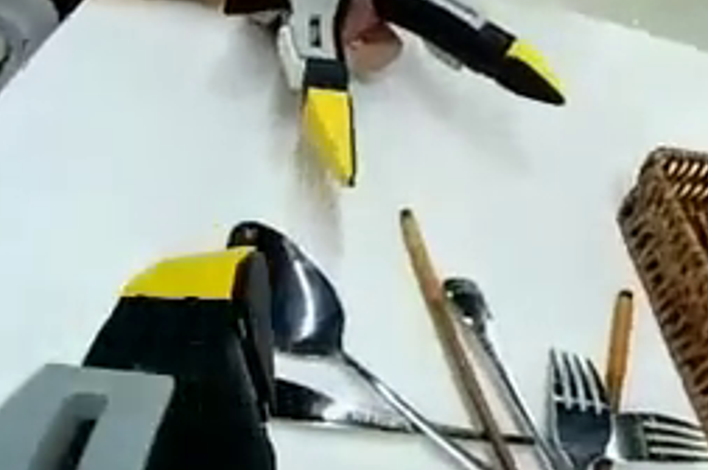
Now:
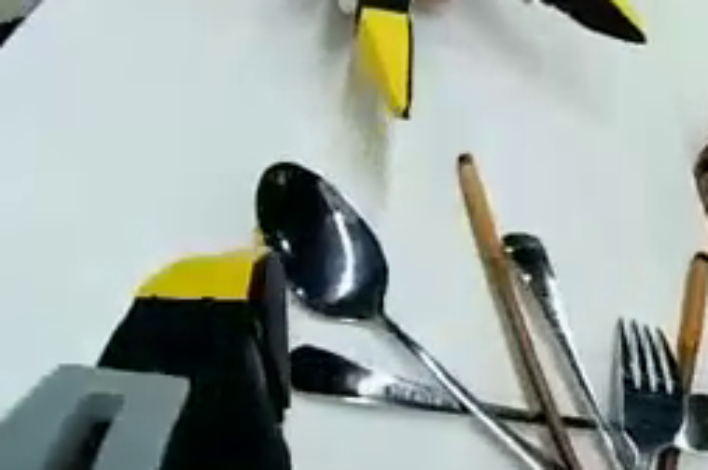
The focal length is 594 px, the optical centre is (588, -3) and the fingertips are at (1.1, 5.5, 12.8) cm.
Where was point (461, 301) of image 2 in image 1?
[409, 339]
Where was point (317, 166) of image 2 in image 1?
[277, 224]
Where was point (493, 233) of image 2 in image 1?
[435, 279]
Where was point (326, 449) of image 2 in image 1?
[298, 467]
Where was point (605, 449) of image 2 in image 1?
[544, 462]
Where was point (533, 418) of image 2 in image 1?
[478, 436]
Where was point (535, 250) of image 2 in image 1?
[473, 293]
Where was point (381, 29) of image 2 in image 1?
[325, 106]
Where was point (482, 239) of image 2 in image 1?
[425, 284]
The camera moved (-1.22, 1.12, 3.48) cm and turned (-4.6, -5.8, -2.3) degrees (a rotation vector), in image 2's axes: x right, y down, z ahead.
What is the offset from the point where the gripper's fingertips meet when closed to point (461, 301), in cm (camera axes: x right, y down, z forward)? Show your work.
Same point in image 1: (409, 339)
Lens distortion: too large to triangulate
Estimated depth ≈ 21.7 cm
Right of the camera ≈ -5.3 cm
Down from the camera ≈ 12.5 cm
From the fingertips = (right, down, depth) - fingertips = (-5.3, 12.5, 21.7) - (1.1, 5.5, 12.8) = (-6.4, 7.0, 8.9) cm
Is that point where the fingertips would close? no
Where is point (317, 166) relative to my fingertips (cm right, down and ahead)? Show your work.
Same point in image 1: (277, 224)
Lens distortion: too large to triangulate
Estimated depth ≈ 24.0 cm
Right of the camera ≈ -12.3 cm
Down from the camera ≈ 7.6 cm
From the fingertips = (right, down, depth) - fingertips = (-12.3, 7.6, 24.0) - (1.1, 5.5, 12.8) = (-13.4, 2.1, 11.2) cm
Is that point where the fingertips would close? no
